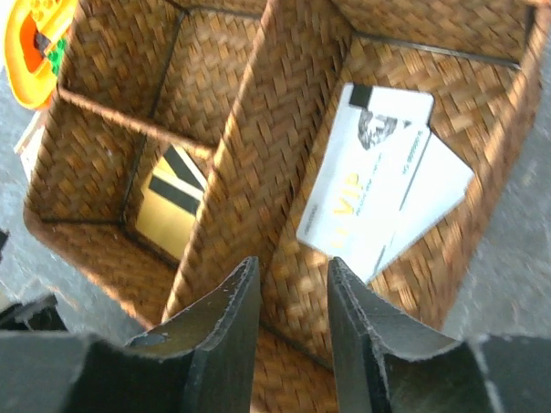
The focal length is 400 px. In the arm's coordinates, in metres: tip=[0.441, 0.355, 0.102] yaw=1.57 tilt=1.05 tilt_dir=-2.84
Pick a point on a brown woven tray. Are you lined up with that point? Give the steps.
Brown woven tray: pixel (214, 77)
Going straight down, the gripper lands at: (363, 261)
Error right in the picture ~ -0.110 m
Error up in the picture ~ 0.134 m
Picture right, in the arm's axes = (cos(yaw), sin(yaw)) = (cos(1.57), sin(1.57)) = (0.001, 1.000)
Picture up, in the arm's axes = (-sin(yaw), cos(yaw)) = (-1.000, 0.001)
Move = error right * picture right + error up * picture up = -0.110 * (0.001, 1.000) + 0.134 * (-1.000, 0.001) = (-0.134, -0.110) m
Goal = tip + move = (0.441, 0.355) + (-0.134, -0.110) = (0.307, 0.245) m
Distance to move = sqrt((-0.134)**2 + (-0.110)**2) = 0.173 m
Lined up (within 0.02 m)? 0.173 >= 0.02, so no
